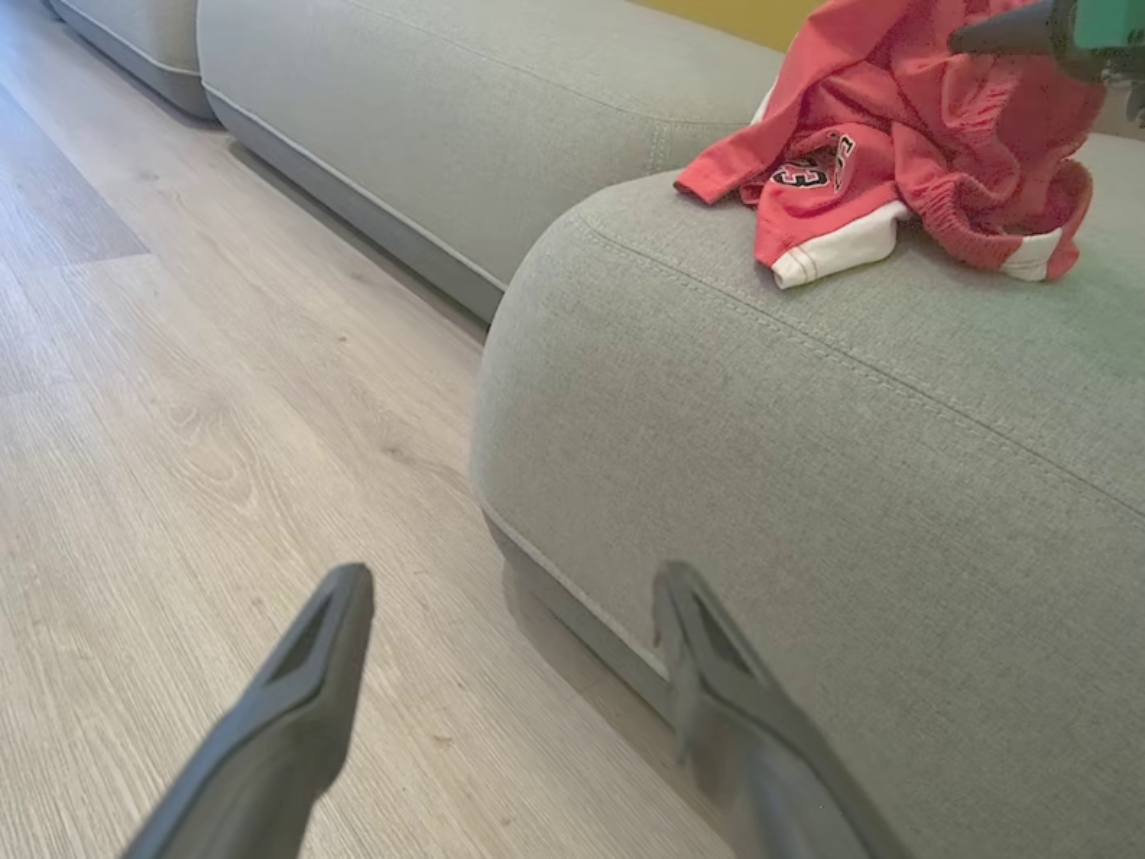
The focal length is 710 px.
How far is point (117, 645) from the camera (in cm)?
53.9
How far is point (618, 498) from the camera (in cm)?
42.3
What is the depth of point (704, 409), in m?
0.364
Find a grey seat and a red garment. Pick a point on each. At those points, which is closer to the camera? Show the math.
Grey seat: at (1060, 511), depth ≈ 27.1 cm
Red garment: at (905, 127), depth ≈ 35.5 cm
Depths: 27.1 < 35.5
Closer to the camera: grey seat
